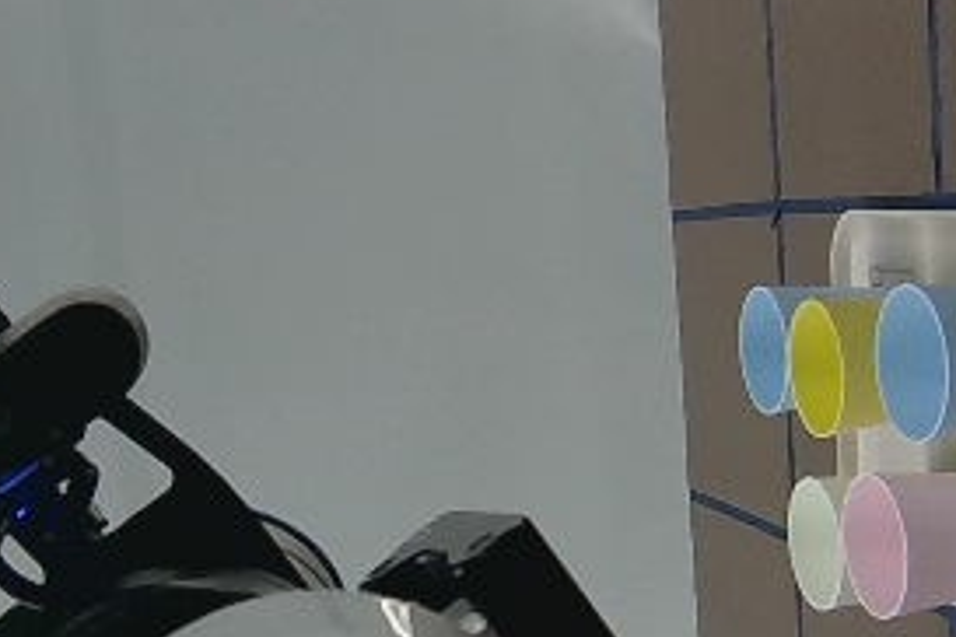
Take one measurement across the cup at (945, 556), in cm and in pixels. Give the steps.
Actual span ≈ 6.6 cm
Opposite edges: (945, 474), (945, 603)
Span in the image = 603 - 474 = 129 px
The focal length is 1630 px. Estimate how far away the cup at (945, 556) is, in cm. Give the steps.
Depth = focal length × actual span / span in the image = 1630 × 6.6 / 129 = 83.4 cm
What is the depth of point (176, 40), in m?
2.26
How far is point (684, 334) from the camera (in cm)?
138.2
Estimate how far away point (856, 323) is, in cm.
86.4
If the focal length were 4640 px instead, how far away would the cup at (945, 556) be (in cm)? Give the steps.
Depth = focal length × actual span / span in the image = 4640 × 6.6 / 129 = 237.4 cm
